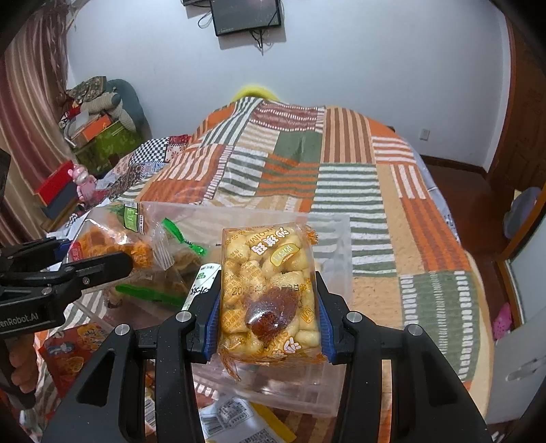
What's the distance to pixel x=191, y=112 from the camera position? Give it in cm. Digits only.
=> 130.3
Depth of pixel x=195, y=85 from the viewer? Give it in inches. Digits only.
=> 45.2
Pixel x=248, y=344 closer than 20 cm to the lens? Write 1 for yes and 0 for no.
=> 1
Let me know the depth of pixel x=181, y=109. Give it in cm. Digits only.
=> 128.4
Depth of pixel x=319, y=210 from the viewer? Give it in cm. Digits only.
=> 33.2
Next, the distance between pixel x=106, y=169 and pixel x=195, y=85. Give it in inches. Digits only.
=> 34.0
